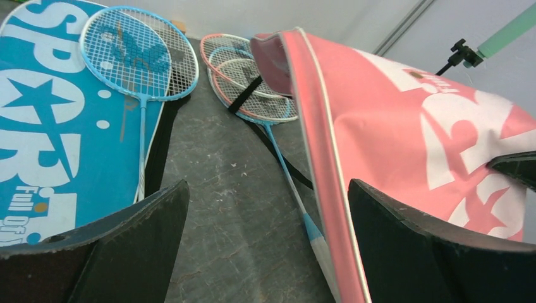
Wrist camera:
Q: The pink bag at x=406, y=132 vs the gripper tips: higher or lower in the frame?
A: The pink bag at x=406, y=132 is higher in the frame.
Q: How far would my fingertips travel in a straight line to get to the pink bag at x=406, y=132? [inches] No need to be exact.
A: Something like 5 inches.
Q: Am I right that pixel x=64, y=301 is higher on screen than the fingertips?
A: No.
